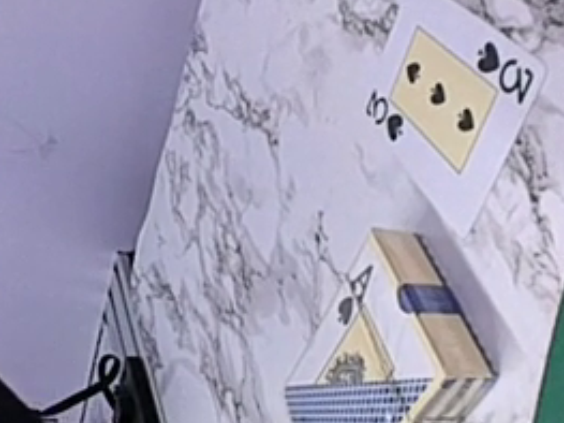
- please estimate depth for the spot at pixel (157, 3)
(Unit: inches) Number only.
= 21.2
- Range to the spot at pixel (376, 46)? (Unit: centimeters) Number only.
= 29.6
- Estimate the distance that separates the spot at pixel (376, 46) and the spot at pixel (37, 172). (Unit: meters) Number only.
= 0.379
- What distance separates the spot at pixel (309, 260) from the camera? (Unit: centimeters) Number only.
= 33.0
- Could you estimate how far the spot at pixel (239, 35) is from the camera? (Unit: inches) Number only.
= 17.2
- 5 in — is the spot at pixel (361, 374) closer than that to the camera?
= No
